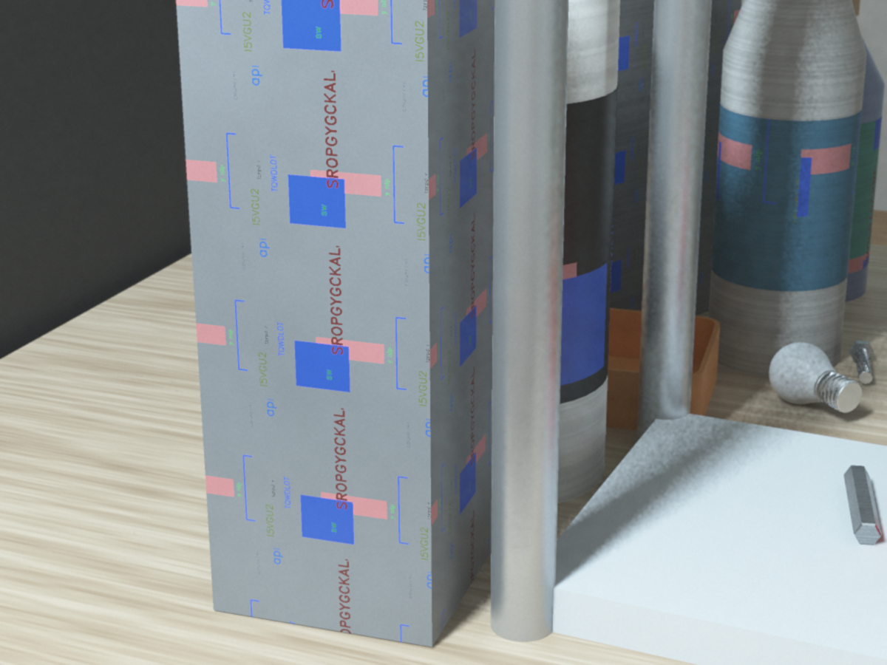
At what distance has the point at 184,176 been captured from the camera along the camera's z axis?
0.894 meters

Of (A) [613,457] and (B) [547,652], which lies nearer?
(B) [547,652]

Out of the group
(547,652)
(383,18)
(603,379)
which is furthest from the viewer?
(603,379)

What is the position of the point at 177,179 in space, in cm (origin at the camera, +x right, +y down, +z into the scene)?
(-14.4, -8.3, 88.8)

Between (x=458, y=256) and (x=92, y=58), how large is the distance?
37.0 centimetres

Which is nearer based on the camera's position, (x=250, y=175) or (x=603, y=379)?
(x=250, y=175)

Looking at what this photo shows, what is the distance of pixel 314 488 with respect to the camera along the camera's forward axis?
0.504 m

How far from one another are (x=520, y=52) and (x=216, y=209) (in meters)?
0.102

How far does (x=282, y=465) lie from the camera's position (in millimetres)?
505

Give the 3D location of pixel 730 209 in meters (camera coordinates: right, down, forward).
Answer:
(0.124, -0.053, 0.708)

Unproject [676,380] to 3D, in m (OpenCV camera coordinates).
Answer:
(0.090, 0.019, 0.632)

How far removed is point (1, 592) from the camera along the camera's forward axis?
21.44 inches

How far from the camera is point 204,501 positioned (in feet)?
1.994

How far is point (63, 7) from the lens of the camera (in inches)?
30.37

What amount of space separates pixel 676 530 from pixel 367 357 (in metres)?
0.135

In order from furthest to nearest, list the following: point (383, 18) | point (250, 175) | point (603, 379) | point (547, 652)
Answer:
1. point (603, 379)
2. point (547, 652)
3. point (250, 175)
4. point (383, 18)

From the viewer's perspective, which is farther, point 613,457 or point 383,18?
point 613,457

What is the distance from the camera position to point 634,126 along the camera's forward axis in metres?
0.725

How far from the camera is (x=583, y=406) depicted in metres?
0.598

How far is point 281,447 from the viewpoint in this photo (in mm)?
503

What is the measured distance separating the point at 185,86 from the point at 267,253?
53 millimetres

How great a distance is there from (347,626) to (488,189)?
0.145m
